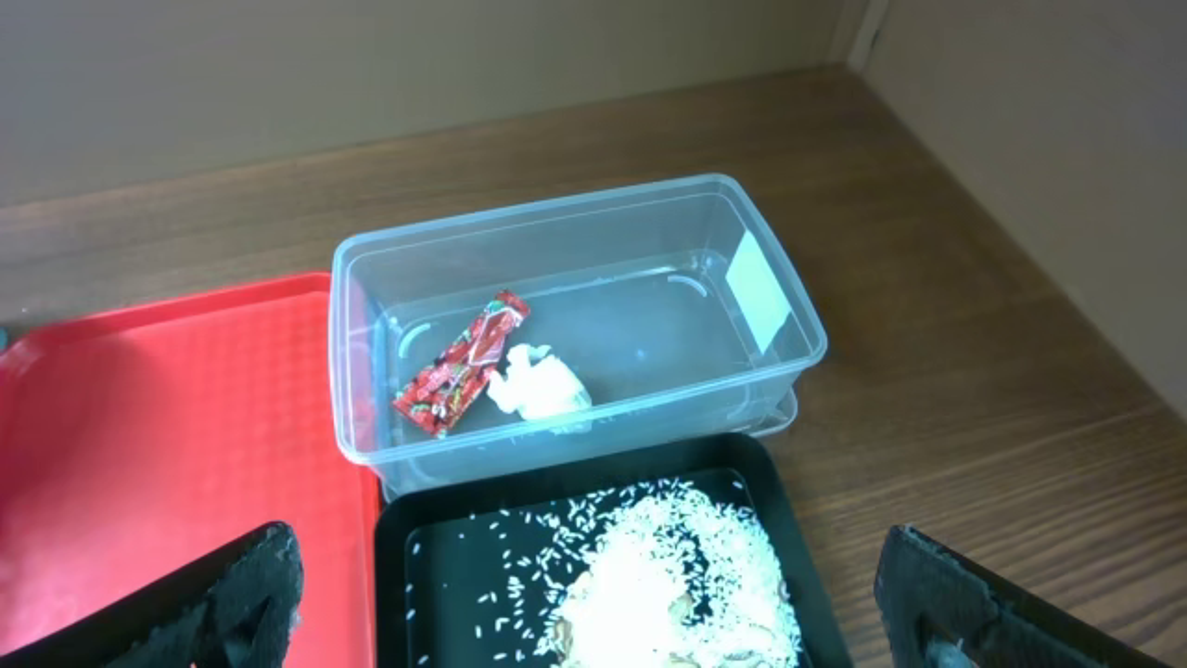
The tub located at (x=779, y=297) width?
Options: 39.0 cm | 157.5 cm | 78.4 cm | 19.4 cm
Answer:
19.4 cm
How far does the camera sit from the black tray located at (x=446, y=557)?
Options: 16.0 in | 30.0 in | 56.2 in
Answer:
16.0 in
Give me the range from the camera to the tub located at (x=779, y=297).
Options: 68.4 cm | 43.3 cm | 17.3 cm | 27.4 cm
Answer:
43.3 cm
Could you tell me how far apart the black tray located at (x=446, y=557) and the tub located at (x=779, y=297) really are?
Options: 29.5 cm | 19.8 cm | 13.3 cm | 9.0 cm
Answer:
29.5 cm
